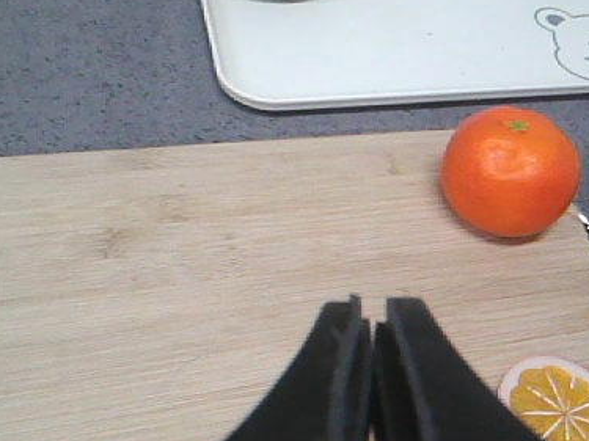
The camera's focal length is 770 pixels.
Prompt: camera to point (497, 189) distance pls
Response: approximately 37.1 centimetres

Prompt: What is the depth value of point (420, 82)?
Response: approximately 50.4 centimetres

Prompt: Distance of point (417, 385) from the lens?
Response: approximately 8.9 centimetres

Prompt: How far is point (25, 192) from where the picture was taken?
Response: approximately 39.1 centimetres

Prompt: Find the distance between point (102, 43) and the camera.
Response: approximately 50.1 centimetres

